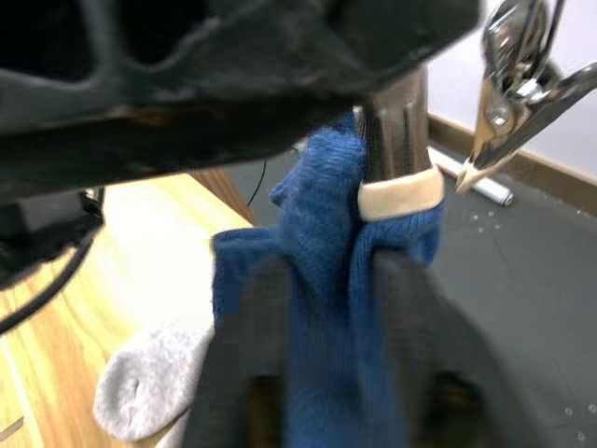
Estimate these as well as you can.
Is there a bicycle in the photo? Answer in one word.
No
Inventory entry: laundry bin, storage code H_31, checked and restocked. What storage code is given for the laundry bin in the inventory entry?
The storage code for the laundry bin is H_31.
What depth would a depth sensor at the camera report for the surface at [338, 56]?
approximately 2.4in
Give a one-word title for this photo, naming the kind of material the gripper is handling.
Fabric
For the point at [323, 307] and the surface at [99, 301], whose distance to the camera is larger?
the surface at [99, 301]
Checking: how far is the surface at [414, 314] from the point at [323, 307]?
approximately 1.3in
What's the range from the camera to the surface at [208, 88]?
approximately 2.5in
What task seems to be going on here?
Picking up a cloth item
